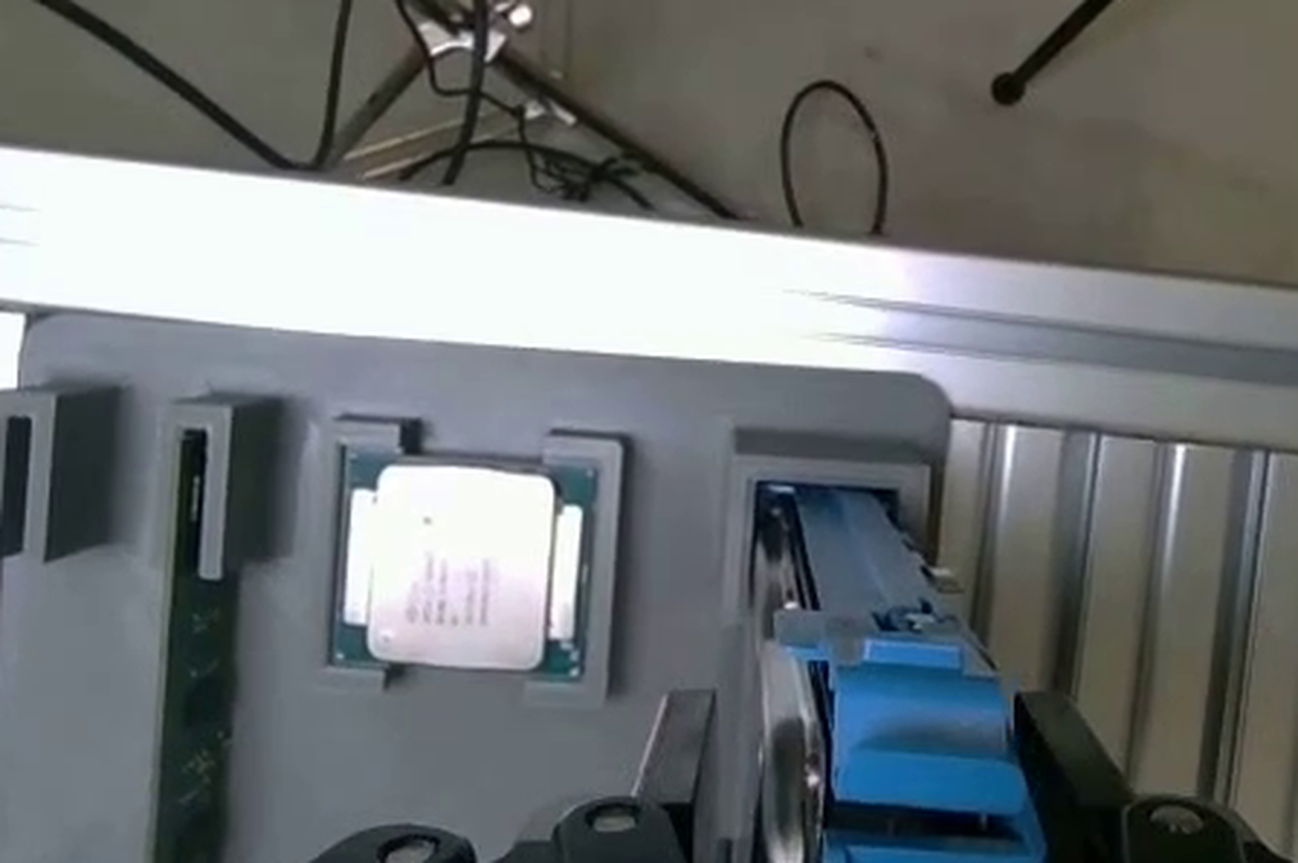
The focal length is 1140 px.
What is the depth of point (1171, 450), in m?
0.263
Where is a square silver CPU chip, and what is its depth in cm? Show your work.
Pixel: (465, 545)
Opposite edges: (449, 663), (463, 467)
Size in the image = √((463 - 449)² + (663 - 467)²) = 196 px
Real size ≈ 4.2 cm
Depth = focal length · real size / size in the image = 1140 · 4.2 / 196 = 24.4 cm
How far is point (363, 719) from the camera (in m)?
0.252
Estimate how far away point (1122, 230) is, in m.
1.115
